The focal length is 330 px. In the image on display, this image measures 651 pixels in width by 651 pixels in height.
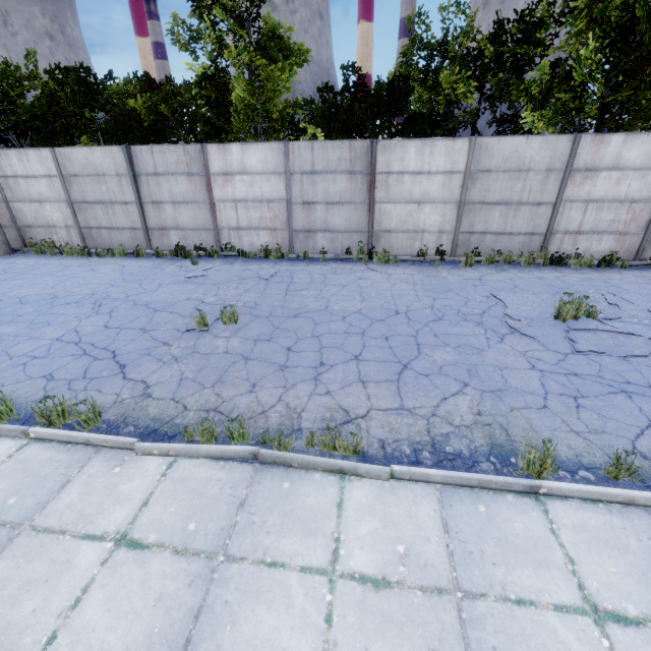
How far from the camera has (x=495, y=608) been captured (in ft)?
8.25

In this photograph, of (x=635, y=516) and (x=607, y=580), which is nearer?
(x=607, y=580)

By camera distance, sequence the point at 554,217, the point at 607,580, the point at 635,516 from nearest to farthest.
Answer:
1. the point at 607,580
2. the point at 635,516
3. the point at 554,217

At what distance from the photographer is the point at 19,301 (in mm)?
8445

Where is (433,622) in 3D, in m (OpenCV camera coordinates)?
(0.82, 2.23, 2.45)

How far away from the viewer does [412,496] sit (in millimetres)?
3365

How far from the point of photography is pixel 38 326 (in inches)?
281

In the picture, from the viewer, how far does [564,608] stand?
2510 mm

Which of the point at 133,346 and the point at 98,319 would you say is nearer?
the point at 133,346

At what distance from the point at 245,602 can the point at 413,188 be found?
10994 millimetres

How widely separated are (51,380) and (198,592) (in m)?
4.51

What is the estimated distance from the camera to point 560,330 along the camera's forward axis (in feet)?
21.4

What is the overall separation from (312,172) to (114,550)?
35.6 feet

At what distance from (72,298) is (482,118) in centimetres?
7675

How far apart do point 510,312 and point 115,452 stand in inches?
302

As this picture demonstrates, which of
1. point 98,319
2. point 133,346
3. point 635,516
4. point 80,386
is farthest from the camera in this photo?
point 98,319

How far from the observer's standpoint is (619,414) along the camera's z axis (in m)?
4.40

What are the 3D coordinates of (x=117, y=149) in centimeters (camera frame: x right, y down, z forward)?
(-735, -624, 1150)

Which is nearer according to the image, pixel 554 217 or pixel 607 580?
pixel 607 580

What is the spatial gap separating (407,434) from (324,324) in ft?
10.9

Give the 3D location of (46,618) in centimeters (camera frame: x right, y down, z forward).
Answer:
(-214, 225, 250)

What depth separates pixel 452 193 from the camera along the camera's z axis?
414 inches

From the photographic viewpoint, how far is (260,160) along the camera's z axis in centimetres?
1110
